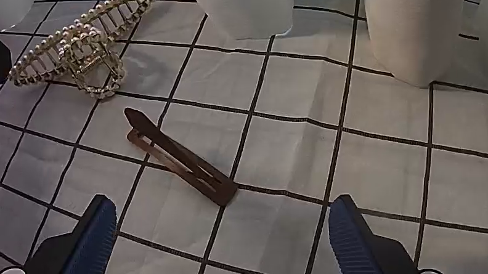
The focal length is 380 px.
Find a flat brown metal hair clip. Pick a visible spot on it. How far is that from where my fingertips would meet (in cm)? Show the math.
Where the fingertips would meet: at (225, 217), depth ≈ 12.9 cm
Flat brown metal hair clip: at (181, 155), depth ≈ 17.7 cm
Forward = object depth - fingertip depth = 17.7 - 12.9 = 4.8 cm
Right of the fingertips ≈ -2.0 cm
Down from the fingertips ≈ -1.7 cm
Total distance = sqrt(forward^2 + right^2 + down^2) = sqrt(4.8^2 + (-2.0)^2 + (-1.7)^2) = 5.5 cm
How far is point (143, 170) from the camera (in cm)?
19.3
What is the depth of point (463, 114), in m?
0.171
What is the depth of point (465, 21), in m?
0.200
